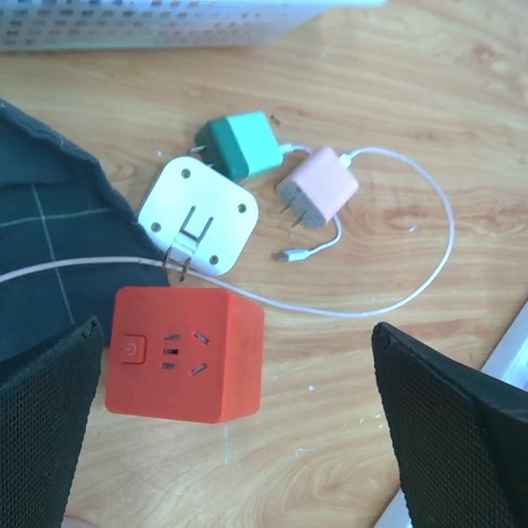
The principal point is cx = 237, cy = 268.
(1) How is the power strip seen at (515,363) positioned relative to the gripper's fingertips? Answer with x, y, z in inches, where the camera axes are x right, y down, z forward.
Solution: 8.8, 2.3, 9.0
